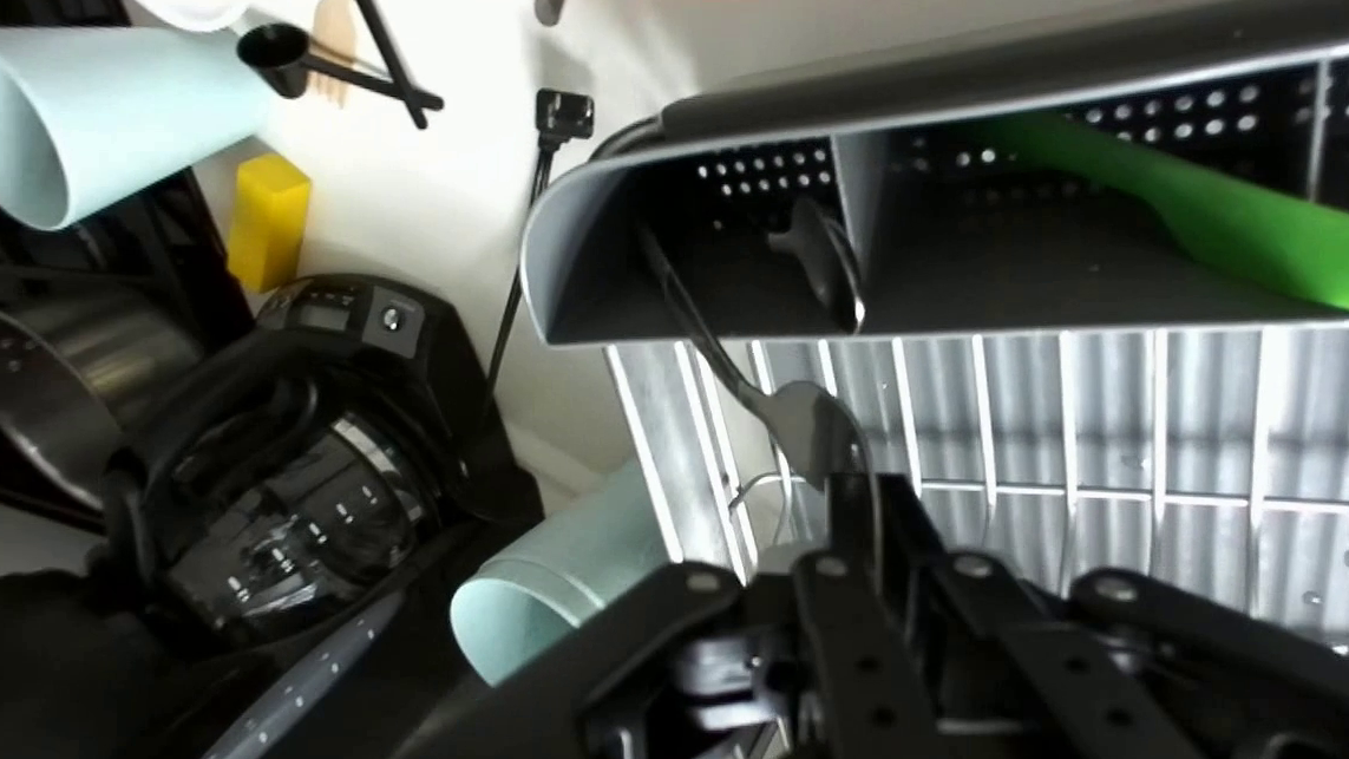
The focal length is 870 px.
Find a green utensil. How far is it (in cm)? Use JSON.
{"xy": [1281, 230], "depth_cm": 19.1}
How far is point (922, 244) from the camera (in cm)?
25.6
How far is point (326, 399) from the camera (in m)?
0.476
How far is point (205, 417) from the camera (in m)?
0.415
